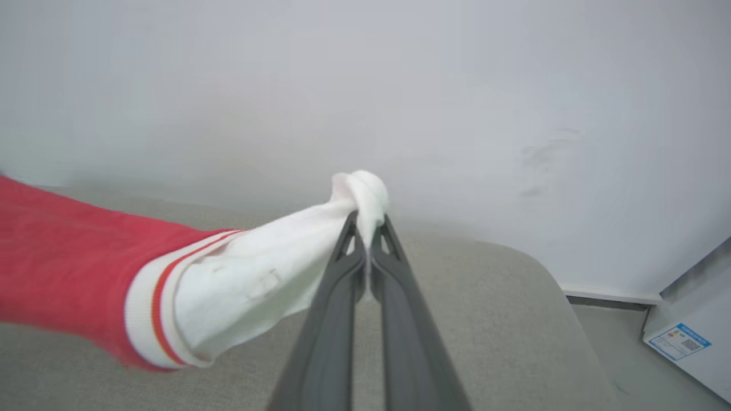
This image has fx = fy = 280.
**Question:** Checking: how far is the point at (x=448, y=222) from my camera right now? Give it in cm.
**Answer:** 63.9 centimetres

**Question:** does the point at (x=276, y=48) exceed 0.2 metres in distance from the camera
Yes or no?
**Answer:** Yes

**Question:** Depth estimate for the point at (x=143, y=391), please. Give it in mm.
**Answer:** 259 millimetres

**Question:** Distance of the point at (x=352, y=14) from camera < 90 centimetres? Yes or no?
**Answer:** Yes

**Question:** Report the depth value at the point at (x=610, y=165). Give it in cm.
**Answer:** 52.4 centimetres

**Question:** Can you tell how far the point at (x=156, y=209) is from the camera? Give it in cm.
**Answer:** 47.3 centimetres

